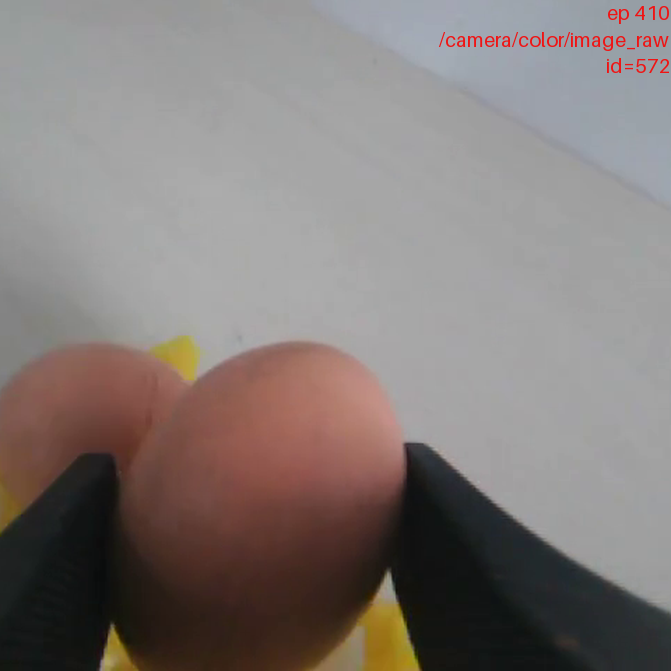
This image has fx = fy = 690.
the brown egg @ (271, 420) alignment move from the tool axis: 0 inches right; 1 inch up
